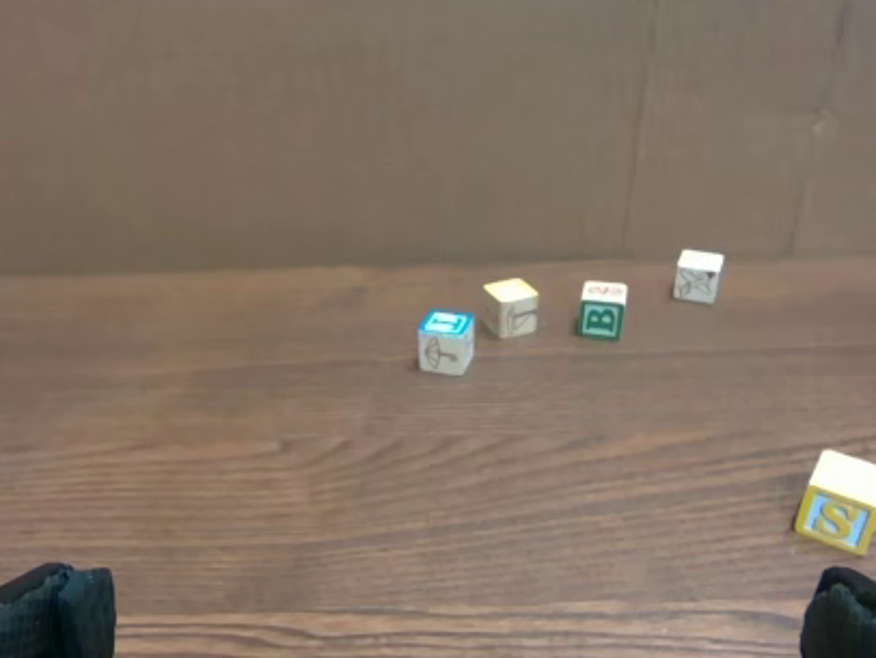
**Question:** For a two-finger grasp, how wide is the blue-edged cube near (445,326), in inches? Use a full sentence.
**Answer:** The blue-edged cube near (445,326) measures 1.4 inches across.

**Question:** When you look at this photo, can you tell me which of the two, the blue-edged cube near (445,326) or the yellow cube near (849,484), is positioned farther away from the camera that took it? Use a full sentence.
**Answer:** Of the two, the blue-edged cube near (445,326) and the yellow cube near (849,484), the farther is the blue-edged cube.

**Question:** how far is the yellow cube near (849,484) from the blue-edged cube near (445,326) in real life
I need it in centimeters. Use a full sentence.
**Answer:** The segment joining the blue-edged cube near (445,326) and the yellow cube near (849,484) has a length of 24.0 centimeters.

